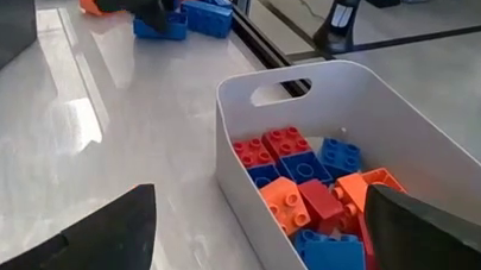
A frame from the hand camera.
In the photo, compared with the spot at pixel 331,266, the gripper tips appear higher.
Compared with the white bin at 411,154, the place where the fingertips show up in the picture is lower.
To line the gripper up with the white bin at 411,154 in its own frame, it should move 13.3cm to the right and 5.5cm down.
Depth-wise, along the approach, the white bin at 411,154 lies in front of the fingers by 17.0cm.
